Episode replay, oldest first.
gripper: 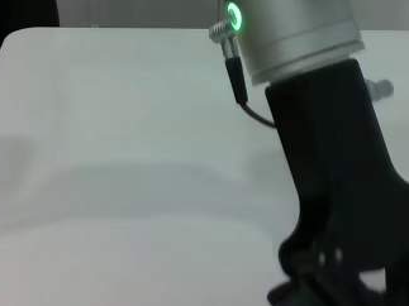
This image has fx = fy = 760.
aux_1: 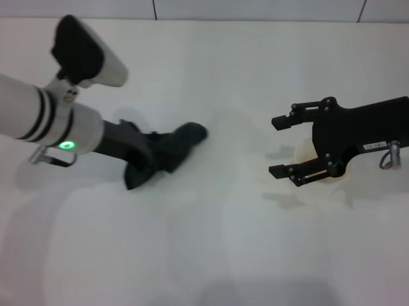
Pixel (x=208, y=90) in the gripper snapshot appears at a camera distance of 0.630 m.
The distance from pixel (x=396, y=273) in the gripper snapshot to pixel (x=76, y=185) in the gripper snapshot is 0.238 m.
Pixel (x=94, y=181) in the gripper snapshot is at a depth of 0.525 m.
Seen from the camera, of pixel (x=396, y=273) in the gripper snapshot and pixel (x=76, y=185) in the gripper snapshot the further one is pixel (x=76, y=185) in the gripper snapshot.
